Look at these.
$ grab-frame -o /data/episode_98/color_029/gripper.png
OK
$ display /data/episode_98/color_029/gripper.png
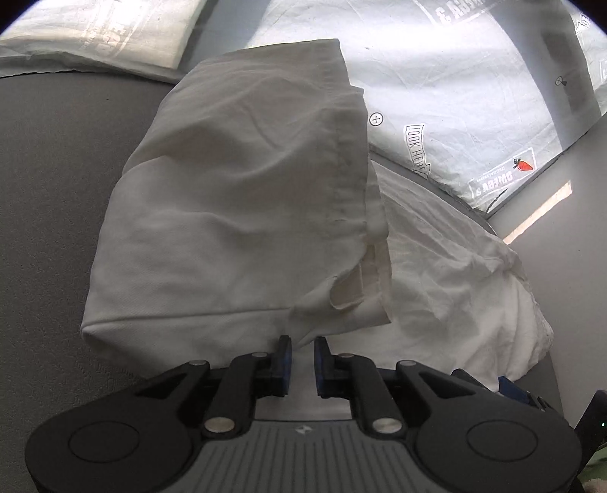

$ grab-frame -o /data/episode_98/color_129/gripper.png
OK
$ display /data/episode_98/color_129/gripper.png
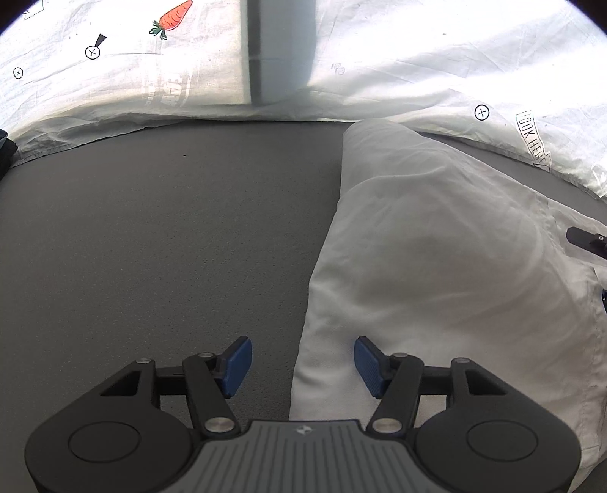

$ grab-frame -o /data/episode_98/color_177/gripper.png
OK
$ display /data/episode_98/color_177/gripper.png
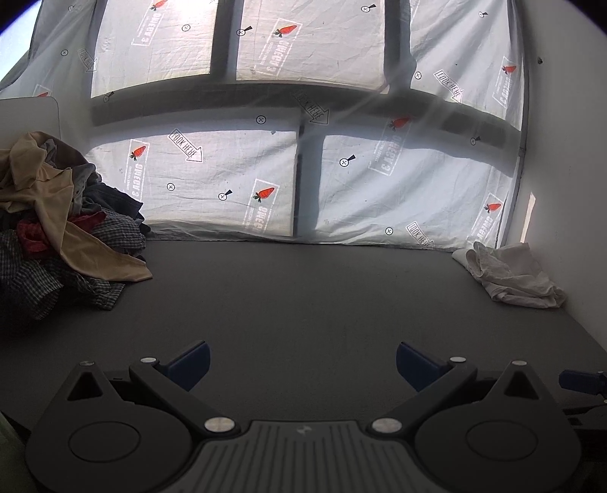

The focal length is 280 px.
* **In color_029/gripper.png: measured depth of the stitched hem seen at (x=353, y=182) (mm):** 140
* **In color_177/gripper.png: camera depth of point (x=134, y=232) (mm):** 686
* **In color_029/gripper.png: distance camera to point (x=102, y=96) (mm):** 209
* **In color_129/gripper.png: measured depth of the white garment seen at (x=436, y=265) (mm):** 146
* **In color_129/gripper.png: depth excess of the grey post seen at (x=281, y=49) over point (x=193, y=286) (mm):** 46
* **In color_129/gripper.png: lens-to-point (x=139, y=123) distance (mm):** 312
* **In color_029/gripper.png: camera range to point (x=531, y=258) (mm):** 605
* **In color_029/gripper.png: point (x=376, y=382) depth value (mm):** 81
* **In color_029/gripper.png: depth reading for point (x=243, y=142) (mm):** 130
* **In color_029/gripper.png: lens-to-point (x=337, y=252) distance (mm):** 137
